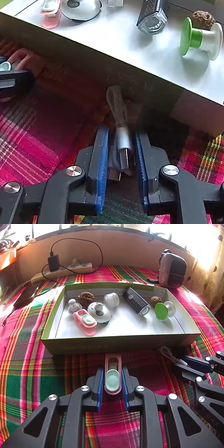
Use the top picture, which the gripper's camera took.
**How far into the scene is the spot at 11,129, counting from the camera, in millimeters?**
The camera is 135 mm from the spot at 11,129.

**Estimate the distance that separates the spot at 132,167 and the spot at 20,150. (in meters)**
I'd say 0.076 m.

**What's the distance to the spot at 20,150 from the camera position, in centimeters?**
12.8 cm.

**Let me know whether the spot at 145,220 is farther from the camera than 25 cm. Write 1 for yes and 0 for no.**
0

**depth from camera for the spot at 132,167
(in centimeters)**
Maybe 10.9 cm.

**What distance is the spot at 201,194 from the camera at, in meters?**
0.065 m from the camera.

